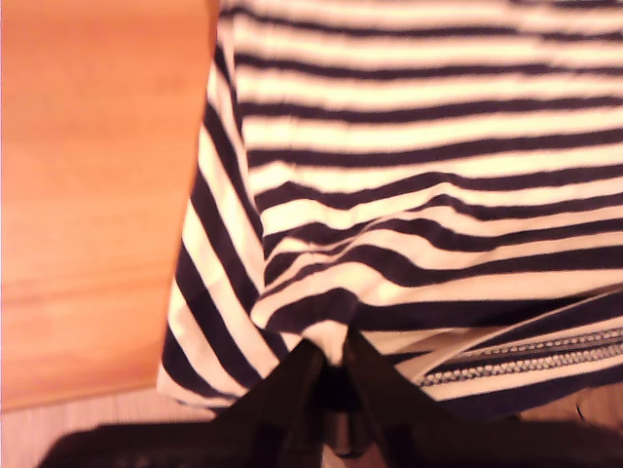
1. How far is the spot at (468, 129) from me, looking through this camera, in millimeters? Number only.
216
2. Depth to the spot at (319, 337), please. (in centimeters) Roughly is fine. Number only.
12
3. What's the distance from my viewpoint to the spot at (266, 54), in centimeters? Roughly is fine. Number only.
20
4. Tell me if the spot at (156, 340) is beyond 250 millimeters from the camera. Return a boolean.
false
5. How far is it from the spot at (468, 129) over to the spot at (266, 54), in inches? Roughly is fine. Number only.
4
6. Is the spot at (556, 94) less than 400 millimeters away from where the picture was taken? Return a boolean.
true
